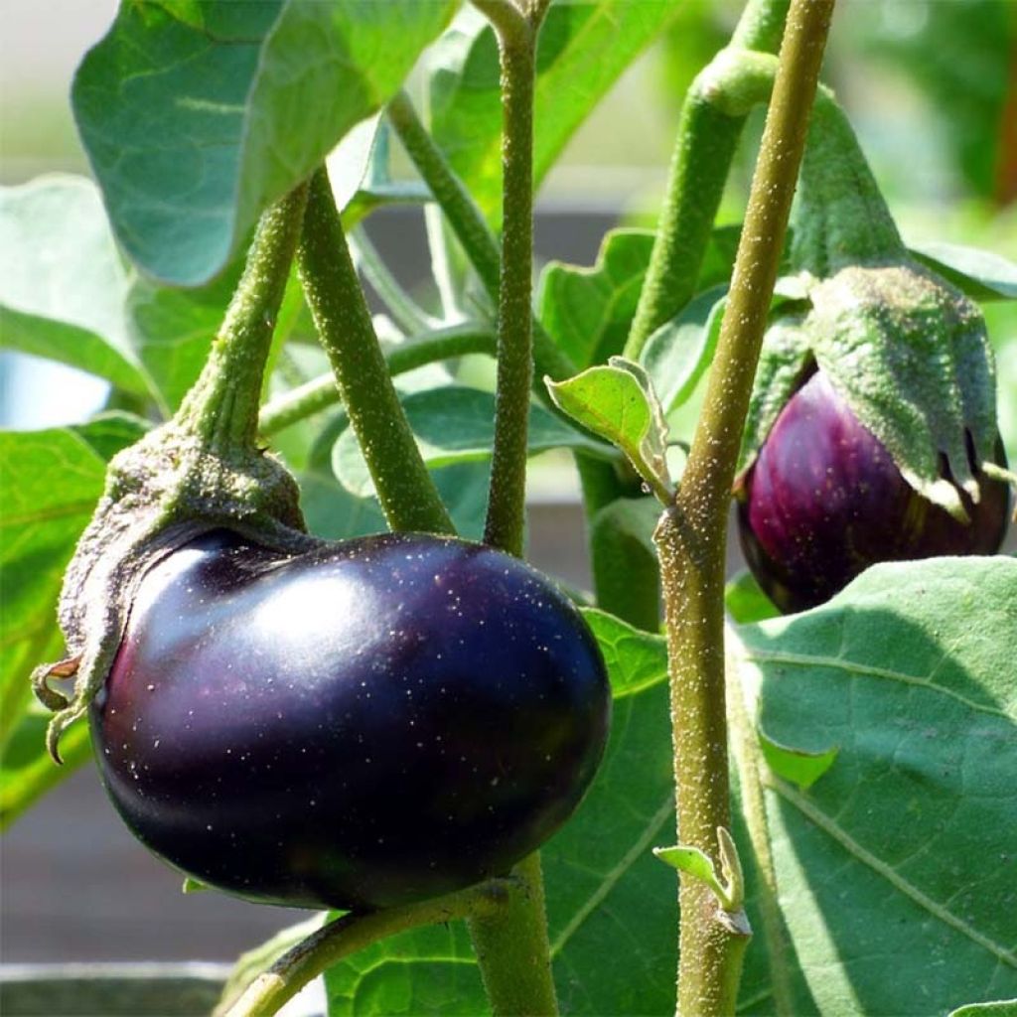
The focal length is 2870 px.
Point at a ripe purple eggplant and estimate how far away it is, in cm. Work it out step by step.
Location: (351, 717)
Endpoints: (94, 725), (607, 709)
Span in the image = sqrt((607 - 94)^2 + (725 - 709)^2) = 513 px
Actual span: about 10.8 cm
Distance = focal length * actual span / span in the image = 2870 * 10.8 / 513 = 60.4 cm
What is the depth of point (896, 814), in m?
0.731
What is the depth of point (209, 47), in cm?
56.8
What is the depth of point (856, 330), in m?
0.768
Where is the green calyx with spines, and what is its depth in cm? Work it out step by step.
Location: (182, 480)
Endpoints: (48, 745), (304, 192)
Span in the image = sqrt((304 - 48)^2 + (745 - 192)^2) = 609 px
Actual span: about 13.8 cm
Distance = focal length * actual span / span in the image = 2870 * 13.8 / 609 = 65.0 cm
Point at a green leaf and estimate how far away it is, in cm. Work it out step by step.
Location: (455, 432)
Endpoints: (335, 449), (601, 445)
Span in the image = sqrt((601 - 335)^2 + (449 - 445)^2) = 266 px
Actual span: about 7.6 cm
Distance = focal length * actual span / span in the image = 2870 * 7.6 / 266 = 82.0 cm
